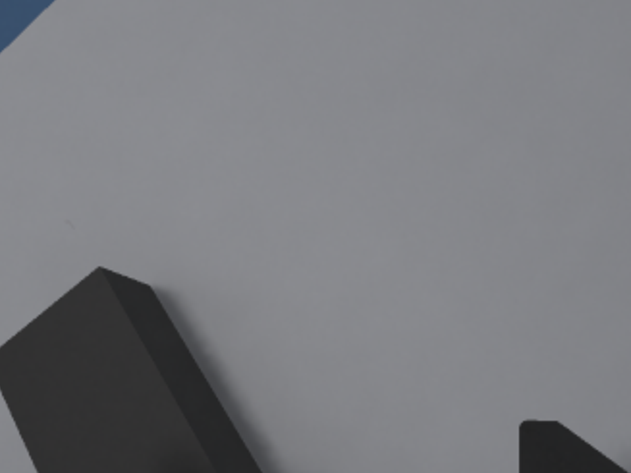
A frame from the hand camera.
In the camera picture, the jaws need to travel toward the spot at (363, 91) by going up.
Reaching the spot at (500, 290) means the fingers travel 51 mm to the right, 17 mm up and 47 mm forward.
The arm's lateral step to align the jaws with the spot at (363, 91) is 26 mm to the right.
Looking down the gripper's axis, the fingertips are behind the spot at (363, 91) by 72 mm.
